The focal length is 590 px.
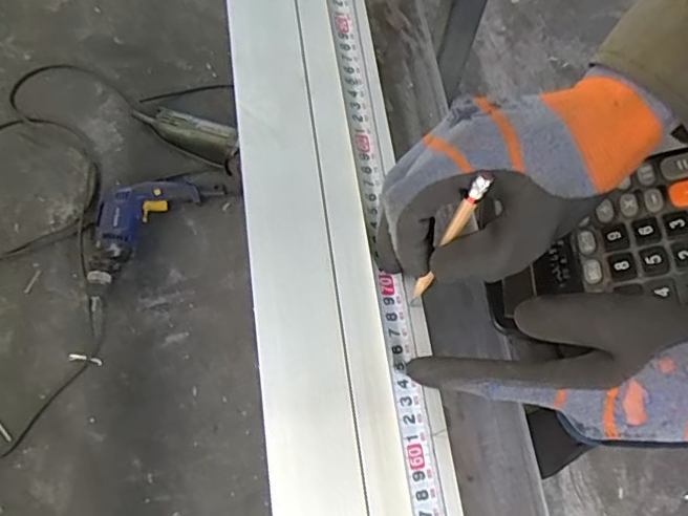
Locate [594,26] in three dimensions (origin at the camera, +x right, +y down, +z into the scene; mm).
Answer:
(546, -505, 1278)

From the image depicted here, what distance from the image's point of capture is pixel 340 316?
347 millimetres

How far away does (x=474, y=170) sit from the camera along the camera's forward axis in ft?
0.926

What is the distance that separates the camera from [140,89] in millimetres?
1171

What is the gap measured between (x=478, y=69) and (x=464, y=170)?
3.461 ft

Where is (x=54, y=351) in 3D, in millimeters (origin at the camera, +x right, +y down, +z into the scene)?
(-499, 161, 1007)

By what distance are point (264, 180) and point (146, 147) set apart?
0.858 m

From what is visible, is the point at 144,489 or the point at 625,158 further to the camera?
the point at 144,489

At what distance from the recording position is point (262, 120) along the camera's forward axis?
0.393 meters

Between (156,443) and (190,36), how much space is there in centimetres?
80.6

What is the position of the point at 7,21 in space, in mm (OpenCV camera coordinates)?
(-694, -489, 1210)

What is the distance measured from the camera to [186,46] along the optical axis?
1208 mm

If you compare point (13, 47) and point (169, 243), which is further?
point (13, 47)

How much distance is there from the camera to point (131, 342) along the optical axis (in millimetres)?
1024

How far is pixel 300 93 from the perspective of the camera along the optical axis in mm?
402

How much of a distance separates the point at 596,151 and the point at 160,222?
0.910 meters

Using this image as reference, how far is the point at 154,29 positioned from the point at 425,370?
1167 millimetres

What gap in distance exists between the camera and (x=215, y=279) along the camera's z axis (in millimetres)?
1068

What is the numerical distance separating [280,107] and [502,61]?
3.247ft

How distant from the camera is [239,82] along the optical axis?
0.394 meters

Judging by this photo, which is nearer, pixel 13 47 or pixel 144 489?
pixel 144 489

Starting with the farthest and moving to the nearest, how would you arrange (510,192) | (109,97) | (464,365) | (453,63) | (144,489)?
1. (109,97)
2. (453,63)
3. (144,489)
4. (464,365)
5. (510,192)

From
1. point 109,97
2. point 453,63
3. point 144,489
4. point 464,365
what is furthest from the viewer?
point 109,97
